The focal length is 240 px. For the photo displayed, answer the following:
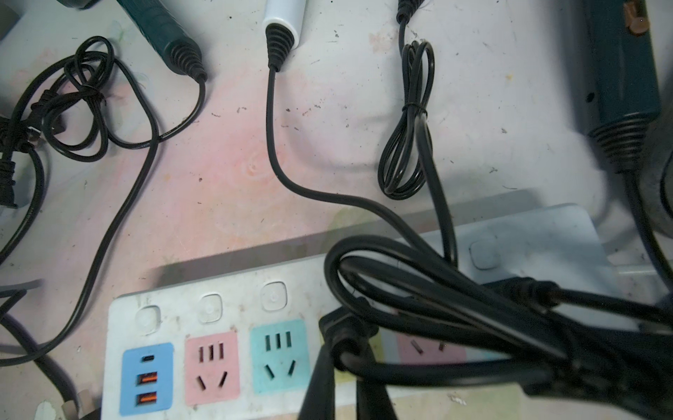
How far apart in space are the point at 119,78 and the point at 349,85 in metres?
0.243

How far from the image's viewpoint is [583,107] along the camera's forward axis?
6.91 inches

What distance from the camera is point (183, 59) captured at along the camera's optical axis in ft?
0.678

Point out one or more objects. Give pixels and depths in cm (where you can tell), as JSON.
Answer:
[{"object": "power strip", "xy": [219, 308], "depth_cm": 14.7}, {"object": "black plug", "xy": [342, 324]}]

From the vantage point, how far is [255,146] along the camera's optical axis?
0.204 metres

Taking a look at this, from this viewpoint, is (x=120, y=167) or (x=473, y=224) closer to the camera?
(x=473, y=224)

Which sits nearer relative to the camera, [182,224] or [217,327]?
[217,327]

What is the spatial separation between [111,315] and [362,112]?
0.224 metres

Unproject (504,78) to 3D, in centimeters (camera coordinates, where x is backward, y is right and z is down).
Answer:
(-18.8, 13.2, -10.3)

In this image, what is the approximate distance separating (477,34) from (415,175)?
0.139 meters

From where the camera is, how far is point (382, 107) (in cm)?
19.6

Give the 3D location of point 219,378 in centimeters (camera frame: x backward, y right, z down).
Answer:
(-13.7, -7.0, 8.7)

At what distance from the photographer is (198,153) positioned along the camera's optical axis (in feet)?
0.692

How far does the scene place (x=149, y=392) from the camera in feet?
0.459

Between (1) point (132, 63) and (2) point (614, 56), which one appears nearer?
(2) point (614, 56)

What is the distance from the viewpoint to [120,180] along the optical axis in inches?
8.50

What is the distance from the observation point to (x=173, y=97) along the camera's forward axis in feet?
0.753

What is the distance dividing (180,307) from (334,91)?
0.191 m
